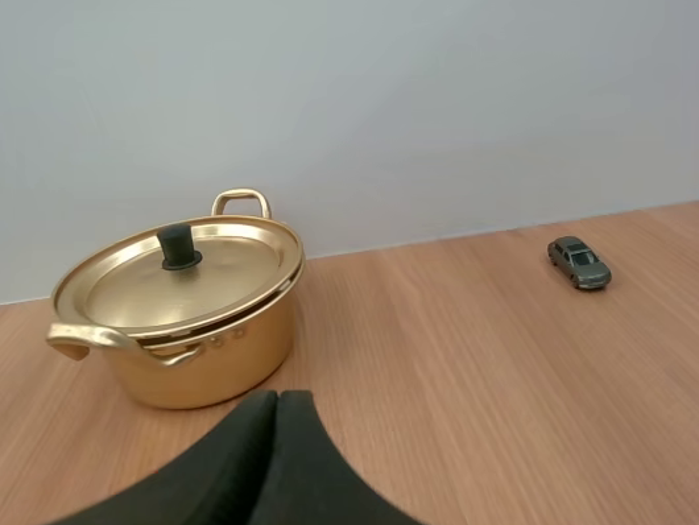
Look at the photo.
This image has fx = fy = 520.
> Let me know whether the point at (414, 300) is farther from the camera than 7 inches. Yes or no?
Yes
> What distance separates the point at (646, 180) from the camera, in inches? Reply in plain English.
It's 20 inches away.
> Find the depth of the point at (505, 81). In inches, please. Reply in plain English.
Maybe 18 inches.
